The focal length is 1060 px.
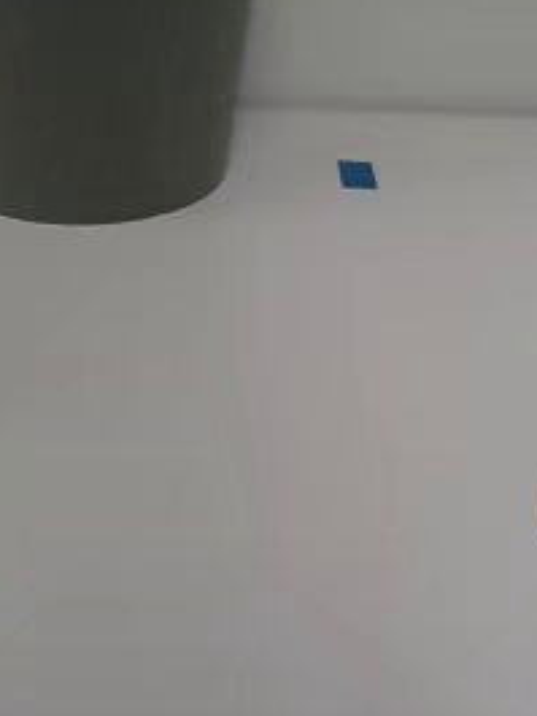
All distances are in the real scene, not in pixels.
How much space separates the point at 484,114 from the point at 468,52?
41 millimetres

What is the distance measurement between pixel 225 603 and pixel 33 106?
256 millimetres

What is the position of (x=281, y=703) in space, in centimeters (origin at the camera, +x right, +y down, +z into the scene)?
(0.2, 8.5, 28.3)

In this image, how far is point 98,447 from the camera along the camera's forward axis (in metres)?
0.361

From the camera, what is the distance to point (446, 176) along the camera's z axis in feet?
1.917

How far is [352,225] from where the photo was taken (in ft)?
1.712

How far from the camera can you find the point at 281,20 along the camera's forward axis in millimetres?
636

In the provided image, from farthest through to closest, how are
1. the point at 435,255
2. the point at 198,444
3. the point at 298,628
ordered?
the point at 435,255, the point at 198,444, the point at 298,628

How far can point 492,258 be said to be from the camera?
1.653ft

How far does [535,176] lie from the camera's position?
0.592 meters

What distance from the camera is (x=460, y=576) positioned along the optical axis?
326 mm

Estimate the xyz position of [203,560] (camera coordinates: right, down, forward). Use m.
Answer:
(-0.020, 0.058, 0.322)

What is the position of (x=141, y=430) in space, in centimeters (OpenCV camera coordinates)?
(-4.4, 2.4, 37.0)

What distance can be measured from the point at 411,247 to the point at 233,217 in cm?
8.7

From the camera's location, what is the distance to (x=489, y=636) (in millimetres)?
309

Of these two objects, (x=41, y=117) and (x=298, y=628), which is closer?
(x=298, y=628)

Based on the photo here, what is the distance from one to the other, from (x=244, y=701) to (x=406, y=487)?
10.1cm

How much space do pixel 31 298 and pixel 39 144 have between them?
0.267 ft

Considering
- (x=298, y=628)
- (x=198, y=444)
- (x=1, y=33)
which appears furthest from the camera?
(x=1, y=33)

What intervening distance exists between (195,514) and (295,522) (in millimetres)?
31

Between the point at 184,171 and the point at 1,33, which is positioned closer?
the point at 1,33

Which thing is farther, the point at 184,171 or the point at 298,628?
the point at 184,171

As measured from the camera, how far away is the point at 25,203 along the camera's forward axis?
1.627ft
